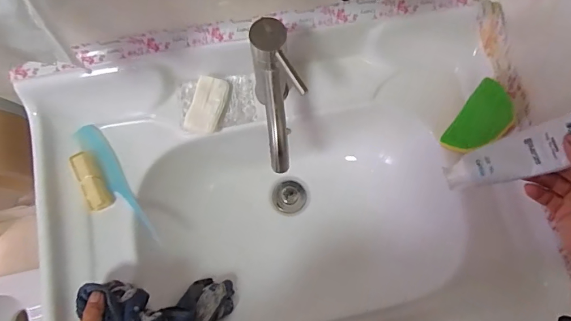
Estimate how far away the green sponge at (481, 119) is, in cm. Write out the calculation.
Endpoints: (499, 82), (450, 150)
True span ≈ 12.2 cm
Apparent span = √((499 - 450)² + (150 - 82)²) = 84 px
Focal length ≈ 410 px
Distance from the camera = focal length · true span / apparent span = 410 · 12.2 / 84 = 59.5 cm
